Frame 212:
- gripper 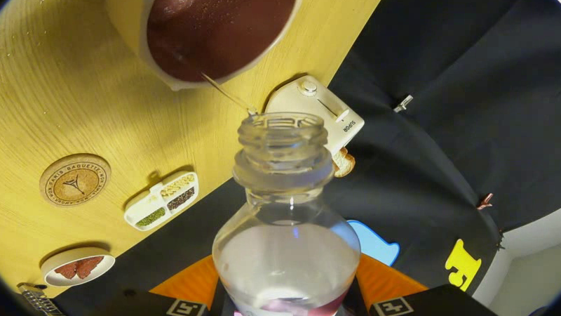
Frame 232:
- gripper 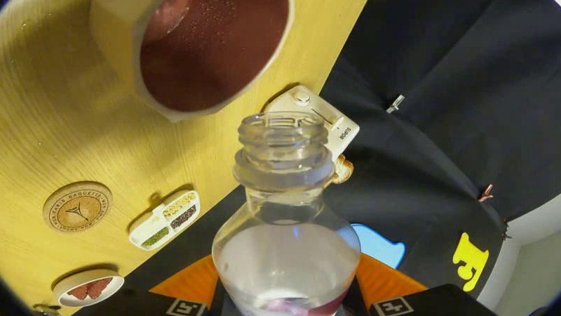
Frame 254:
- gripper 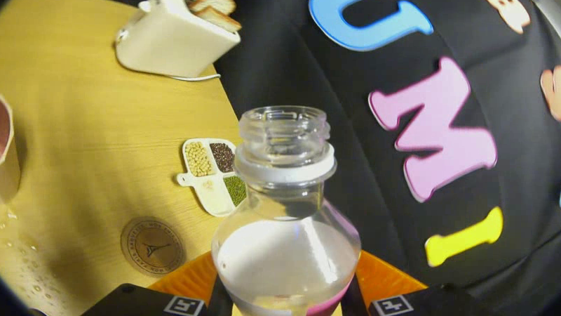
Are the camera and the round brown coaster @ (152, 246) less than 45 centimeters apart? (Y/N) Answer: Y
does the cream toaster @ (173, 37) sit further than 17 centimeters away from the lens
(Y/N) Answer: Y
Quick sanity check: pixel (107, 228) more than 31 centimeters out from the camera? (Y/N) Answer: N
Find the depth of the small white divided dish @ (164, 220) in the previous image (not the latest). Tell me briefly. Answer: Around 33.3 centimeters.
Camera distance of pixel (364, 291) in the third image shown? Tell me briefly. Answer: Looks like 7.9 centimeters.
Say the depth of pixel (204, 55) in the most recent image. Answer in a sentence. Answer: I'd estimate 40.5 centimeters.
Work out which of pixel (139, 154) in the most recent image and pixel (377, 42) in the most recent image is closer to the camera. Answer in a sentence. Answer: The closer one is pixel (139, 154) in the most recent image.
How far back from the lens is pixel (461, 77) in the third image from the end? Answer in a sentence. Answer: It's about 75.0 centimeters away.
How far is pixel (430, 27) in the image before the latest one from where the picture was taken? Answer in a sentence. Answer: Pixel (430, 27) in the image before the latest one sits about 69.9 centimeters away.
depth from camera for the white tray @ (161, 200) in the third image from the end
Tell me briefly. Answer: 34.1 centimeters or so.
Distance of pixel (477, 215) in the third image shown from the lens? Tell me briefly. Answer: Maybe 48.0 centimeters.
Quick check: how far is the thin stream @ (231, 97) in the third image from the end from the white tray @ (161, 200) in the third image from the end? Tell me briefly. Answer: 22.4 centimeters or so.
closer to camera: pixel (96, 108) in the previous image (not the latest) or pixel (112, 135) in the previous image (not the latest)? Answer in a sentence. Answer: It looks like pixel (96, 108) in the previous image (not the latest) is nearer.
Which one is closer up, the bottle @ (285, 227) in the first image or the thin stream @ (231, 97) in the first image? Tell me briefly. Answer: The bottle, I think.
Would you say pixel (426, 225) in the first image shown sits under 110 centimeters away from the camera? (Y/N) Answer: Y
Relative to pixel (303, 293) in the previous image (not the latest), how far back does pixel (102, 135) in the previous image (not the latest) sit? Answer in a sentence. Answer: It's 8.6 centimeters deeper.
